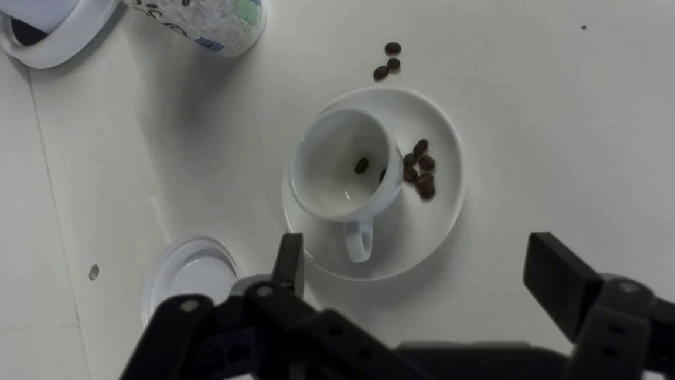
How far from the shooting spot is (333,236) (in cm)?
27.2

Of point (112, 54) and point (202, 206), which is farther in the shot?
point (112, 54)

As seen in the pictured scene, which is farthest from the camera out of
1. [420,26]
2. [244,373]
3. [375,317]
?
[420,26]

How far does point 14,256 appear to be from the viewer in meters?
0.375

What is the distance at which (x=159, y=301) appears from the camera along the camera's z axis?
0.327 m

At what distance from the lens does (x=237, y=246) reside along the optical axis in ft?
1.052

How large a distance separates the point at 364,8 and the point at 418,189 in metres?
0.147

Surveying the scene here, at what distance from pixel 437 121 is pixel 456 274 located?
9.0 cm

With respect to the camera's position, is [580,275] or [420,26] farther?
[420,26]

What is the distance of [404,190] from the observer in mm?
263

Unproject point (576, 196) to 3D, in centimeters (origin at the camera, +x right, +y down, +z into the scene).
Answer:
(12.4, 0.4, 22.4)

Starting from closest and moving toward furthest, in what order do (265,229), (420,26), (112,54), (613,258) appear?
(613,258) → (420,26) → (265,229) → (112,54)

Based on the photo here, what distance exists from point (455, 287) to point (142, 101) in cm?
33.7

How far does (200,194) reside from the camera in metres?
0.351

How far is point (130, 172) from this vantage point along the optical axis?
1.303 ft

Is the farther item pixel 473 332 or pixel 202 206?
pixel 202 206

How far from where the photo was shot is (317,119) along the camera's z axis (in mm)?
249

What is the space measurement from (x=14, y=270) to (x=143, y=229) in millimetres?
113

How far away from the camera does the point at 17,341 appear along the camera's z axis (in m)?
0.331

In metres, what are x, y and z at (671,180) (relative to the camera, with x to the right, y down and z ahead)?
(0.160, -0.004, 0.207)

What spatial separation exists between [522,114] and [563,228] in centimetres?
6.8

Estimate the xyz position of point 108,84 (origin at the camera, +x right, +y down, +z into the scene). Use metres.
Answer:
(-0.236, -0.109, 0.444)

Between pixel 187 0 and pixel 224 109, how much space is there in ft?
0.306
